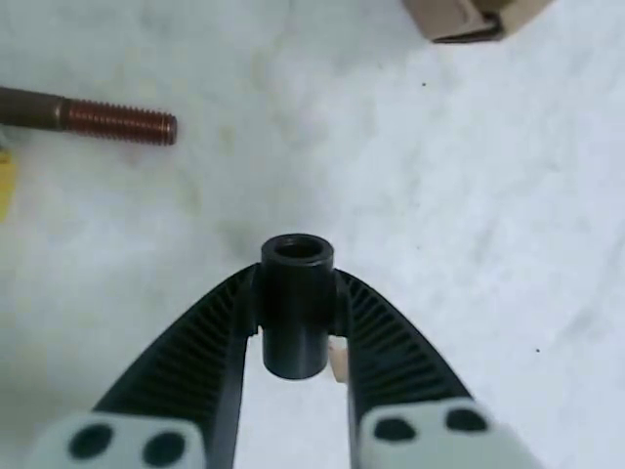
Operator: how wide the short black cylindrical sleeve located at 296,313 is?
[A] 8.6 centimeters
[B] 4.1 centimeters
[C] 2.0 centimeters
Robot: [C]
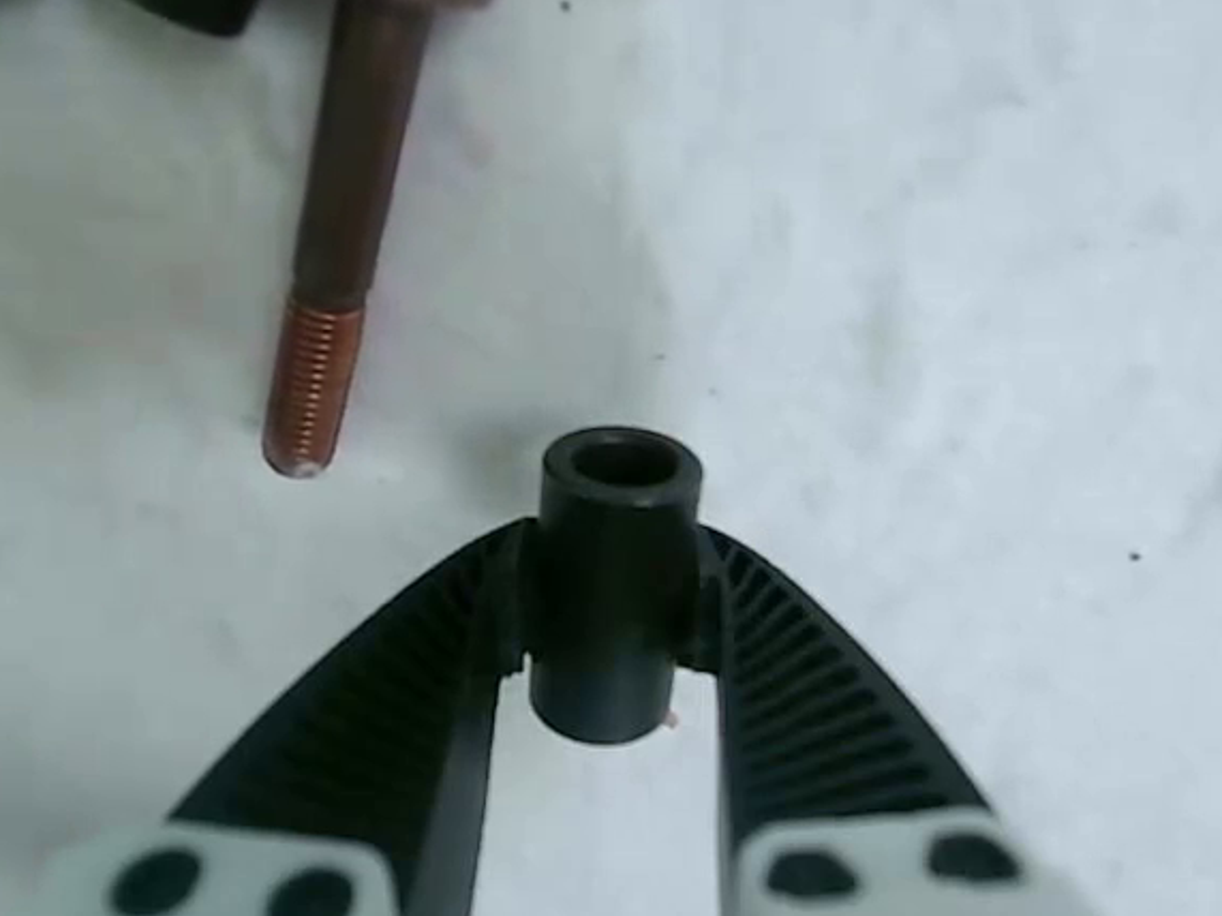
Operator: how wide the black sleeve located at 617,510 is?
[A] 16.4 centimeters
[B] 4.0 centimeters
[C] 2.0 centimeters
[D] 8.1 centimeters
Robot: [C]
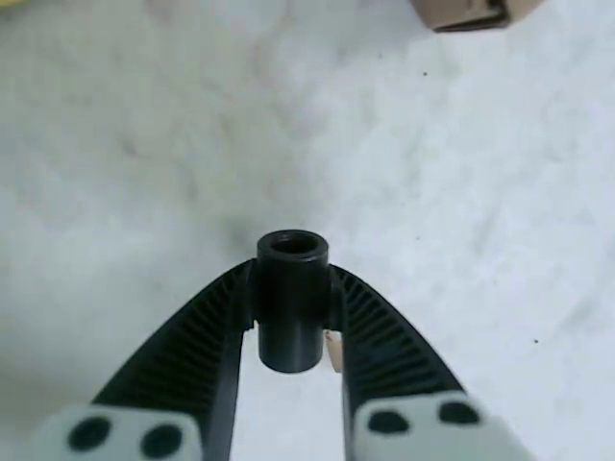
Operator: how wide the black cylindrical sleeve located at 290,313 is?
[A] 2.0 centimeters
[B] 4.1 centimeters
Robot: [A]
